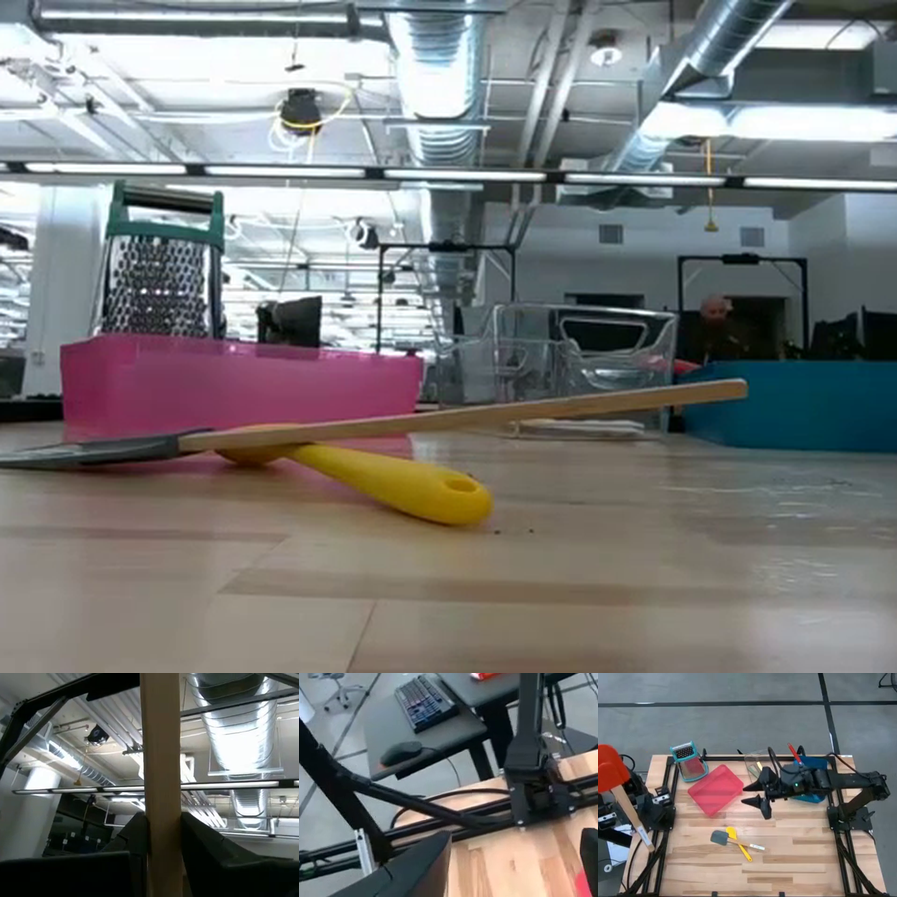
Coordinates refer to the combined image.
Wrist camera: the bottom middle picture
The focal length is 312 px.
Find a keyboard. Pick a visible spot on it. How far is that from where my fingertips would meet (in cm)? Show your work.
Where the fingertips would meet: at (517, 840), depth: about 10.9 cm
Keyboard: at (425, 704), depth: about 106.1 cm
Ahead = object depth - fingertip depth = 106.1 - 10.9 = 95.2 cm
Right of the fingertips: about -22.1 cm
Down from the fingertips: about -30.2 cm
Distance = sqrt(ahead^2 + right^2 + down^2) = sqrt(95.2^2 + (-22.1)^2 + (-30.2)^2) = 102.3 cm
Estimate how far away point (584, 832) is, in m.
0.10
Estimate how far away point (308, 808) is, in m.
2.56
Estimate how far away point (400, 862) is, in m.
0.08
